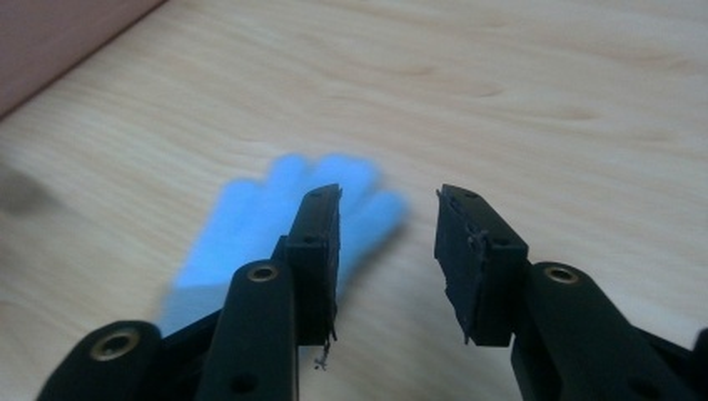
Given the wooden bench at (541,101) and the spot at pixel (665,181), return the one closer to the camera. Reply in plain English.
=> I'd say the spot at pixel (665,181).
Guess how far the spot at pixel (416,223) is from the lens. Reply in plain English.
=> It's roughly 17 centimeters from the lens.
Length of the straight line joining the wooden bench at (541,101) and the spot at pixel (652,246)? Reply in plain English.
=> Approximately 9 centimeters.
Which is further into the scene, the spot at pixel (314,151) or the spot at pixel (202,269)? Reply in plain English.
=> The spot at pixel (314,151) is the more distant one.
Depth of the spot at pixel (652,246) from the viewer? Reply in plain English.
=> Depth: 15 centimeters.
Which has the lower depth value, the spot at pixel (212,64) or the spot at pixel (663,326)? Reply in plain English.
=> Going with the spot at pixel (663,326).
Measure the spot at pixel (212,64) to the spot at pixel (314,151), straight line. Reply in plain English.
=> About 11 centimeters apart.
